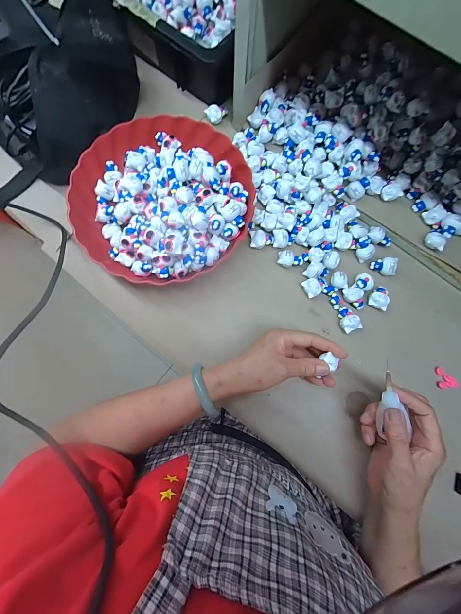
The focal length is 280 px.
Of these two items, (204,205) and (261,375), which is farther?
(204,205)

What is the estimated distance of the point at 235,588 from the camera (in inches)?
7.28

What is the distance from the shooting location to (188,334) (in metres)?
0.384

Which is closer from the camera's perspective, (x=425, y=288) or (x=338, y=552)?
(x=338, y=552)

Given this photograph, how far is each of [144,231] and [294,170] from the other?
0.232 meters

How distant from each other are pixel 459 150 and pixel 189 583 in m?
0.560

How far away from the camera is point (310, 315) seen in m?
0.391

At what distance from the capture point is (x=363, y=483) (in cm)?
34.6

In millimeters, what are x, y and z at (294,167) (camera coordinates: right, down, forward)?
(92, -200, 403)

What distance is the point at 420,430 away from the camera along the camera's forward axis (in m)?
0.302

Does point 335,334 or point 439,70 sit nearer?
point 335,334

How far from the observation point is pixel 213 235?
0.373 metres

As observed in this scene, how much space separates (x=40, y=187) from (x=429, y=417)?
23.42 inches

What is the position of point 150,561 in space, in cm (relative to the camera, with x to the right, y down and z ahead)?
(-5.2, 16.6, 17.8)

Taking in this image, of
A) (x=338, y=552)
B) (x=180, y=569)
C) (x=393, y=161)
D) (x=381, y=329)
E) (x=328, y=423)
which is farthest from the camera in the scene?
(x=381, y=329)

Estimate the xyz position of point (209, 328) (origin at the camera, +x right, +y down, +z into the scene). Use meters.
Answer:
(-0.029, 0.030, 0.387)

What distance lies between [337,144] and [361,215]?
0.105 m

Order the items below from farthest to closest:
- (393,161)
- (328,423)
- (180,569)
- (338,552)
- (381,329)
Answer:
(381,329), (393,161), (328,423), (338,552), (180,569)

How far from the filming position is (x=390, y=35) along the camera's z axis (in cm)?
43.9

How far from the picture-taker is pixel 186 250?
36.1 cm

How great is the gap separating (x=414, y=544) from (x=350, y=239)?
36.6 cm

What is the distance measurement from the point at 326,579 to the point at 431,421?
7.27 inches

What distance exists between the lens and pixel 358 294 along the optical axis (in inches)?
14.91
